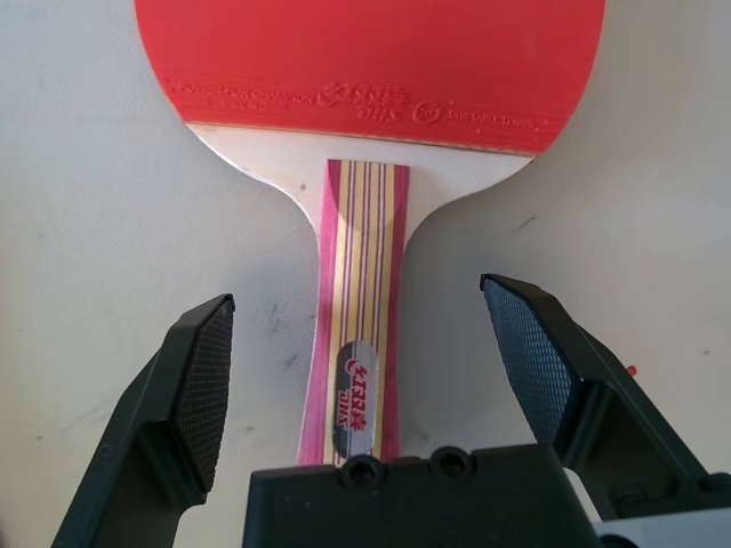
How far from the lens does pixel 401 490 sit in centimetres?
6.0

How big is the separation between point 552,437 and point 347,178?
81mm

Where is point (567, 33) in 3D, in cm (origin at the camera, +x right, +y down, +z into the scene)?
(5.6, -6.5, 12.1)

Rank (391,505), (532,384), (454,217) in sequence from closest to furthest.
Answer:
(391,505), (532,384), (454,217)

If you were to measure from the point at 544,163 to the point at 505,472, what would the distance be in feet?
0.411

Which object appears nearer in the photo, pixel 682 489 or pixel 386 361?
pixel 682 489

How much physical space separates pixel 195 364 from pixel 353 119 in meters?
0.077

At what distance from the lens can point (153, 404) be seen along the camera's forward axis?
83 mm

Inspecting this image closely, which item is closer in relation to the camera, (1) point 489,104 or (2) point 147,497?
(2) point 147,497

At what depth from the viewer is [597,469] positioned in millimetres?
86

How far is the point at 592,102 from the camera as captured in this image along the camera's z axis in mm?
159

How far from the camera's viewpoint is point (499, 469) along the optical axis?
6.2 centimetres

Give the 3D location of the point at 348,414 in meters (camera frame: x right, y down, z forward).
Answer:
(-0.003, 0.039, 0.123)

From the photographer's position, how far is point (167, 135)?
0.150 meters

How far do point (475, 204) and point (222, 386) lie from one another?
0.101m

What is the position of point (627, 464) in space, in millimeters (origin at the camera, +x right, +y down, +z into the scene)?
(47, 33, 77)

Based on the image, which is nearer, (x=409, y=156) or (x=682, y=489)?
(x=682, y=489)

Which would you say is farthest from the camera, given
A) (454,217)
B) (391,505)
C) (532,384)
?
(454,217)

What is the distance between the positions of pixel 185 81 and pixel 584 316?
0.149 m

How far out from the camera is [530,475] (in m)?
0.061

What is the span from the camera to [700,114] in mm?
162

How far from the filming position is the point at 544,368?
0.096 meters

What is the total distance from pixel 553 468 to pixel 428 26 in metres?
0.110
